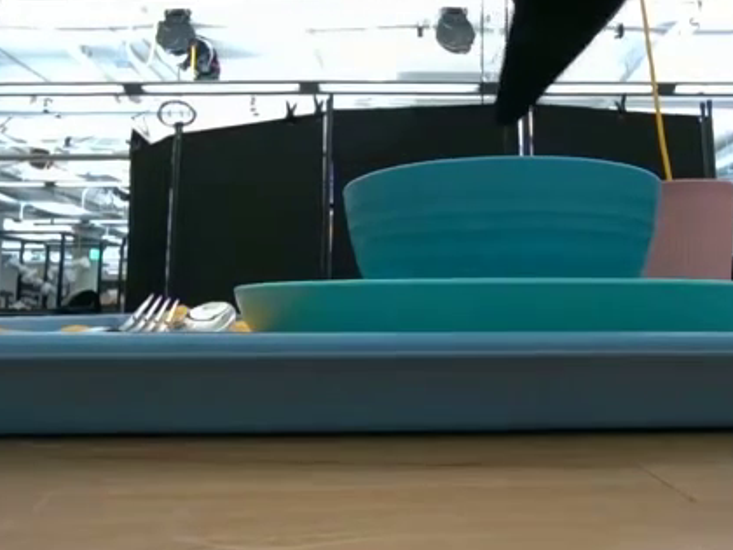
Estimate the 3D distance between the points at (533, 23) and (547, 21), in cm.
0.6
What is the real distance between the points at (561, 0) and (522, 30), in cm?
1.9
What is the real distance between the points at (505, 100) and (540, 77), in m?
0.02
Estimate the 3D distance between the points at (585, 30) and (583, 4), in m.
0.01
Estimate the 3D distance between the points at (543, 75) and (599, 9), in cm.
3.3
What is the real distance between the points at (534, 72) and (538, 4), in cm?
2.7
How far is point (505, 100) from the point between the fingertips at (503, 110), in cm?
0.7
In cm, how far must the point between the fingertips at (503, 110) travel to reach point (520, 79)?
1.7
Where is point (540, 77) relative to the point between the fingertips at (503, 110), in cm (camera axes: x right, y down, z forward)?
1.3, -1.1, -1.4
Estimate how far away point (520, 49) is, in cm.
24.2
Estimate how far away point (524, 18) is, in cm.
23.6
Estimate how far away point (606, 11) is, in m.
0.23
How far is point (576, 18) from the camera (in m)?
0.23
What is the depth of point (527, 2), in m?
0.23
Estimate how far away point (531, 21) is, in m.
0.24
